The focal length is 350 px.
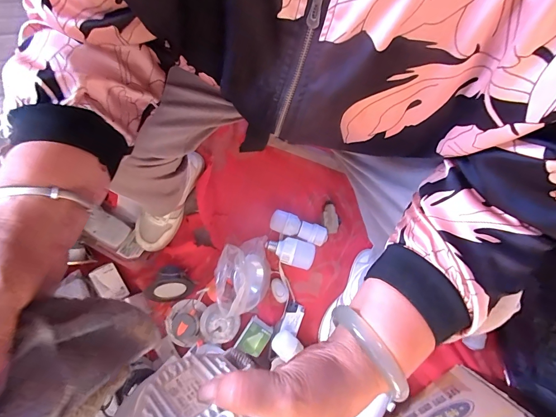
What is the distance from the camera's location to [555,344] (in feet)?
2.150

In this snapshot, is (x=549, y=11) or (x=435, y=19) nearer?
(x=549, y=11)

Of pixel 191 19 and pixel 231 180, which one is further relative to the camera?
pixel 231 180

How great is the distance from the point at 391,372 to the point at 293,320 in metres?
0.528

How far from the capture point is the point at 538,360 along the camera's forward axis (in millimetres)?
666

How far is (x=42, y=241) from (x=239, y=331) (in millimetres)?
595

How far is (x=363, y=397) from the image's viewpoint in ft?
0.759

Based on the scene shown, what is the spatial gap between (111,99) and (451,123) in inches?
10.71

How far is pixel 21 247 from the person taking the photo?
206mm

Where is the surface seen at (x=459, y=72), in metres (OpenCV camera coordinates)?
(0.117, -0.088, 0.218)

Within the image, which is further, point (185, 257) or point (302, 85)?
point (185, 257)

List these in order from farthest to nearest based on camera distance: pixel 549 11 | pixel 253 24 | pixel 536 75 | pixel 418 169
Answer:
1. pixel 418 169
2. pixel 253 24
3. pixel 536 75
4. pixel 549 11

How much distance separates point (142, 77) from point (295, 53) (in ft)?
0.506

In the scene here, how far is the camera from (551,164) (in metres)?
0.218

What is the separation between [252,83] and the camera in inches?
10.52

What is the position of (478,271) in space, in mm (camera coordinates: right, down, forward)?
(148, 46, 255)

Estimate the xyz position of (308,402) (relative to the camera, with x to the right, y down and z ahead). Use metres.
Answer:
(0.018, 0.111, 0.204)

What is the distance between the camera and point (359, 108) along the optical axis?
275 mm

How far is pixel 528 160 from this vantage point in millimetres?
223

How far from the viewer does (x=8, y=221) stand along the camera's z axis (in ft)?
0.691

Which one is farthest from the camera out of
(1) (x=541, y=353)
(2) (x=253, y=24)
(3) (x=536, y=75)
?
(1) (x=541, y=353)

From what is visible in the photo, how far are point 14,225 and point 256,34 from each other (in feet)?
0.643

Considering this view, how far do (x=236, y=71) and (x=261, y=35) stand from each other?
35mm
